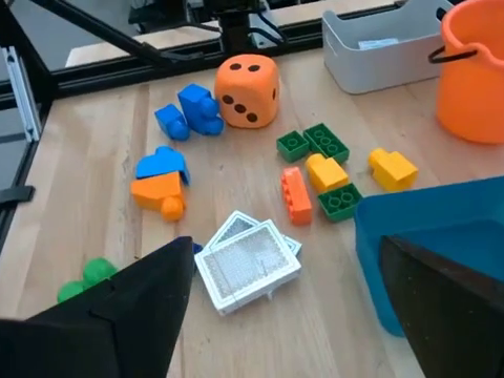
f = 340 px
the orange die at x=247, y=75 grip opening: 93 mm
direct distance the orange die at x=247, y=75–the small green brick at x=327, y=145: 145 mm
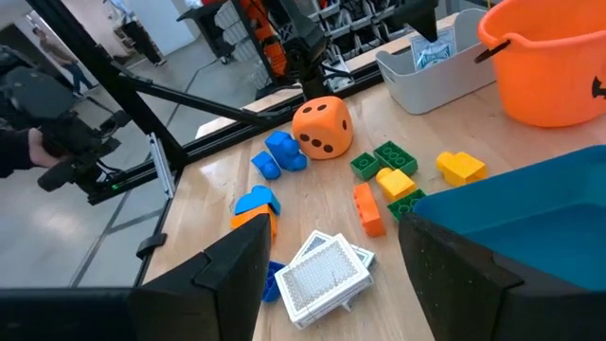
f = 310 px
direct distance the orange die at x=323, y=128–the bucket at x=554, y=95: 292 mm
